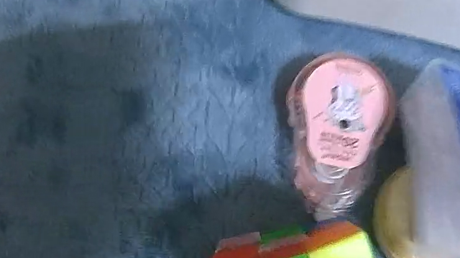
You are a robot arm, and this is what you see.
Question: If this picture were projected onto a translucent screen, which side would the pink tape dispenser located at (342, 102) be on for someone watching from behind it: left or right?
Answer: left

Question: To move the pink tape dispenser away from the middle of the image, do I slide it left or right?
Answer: right

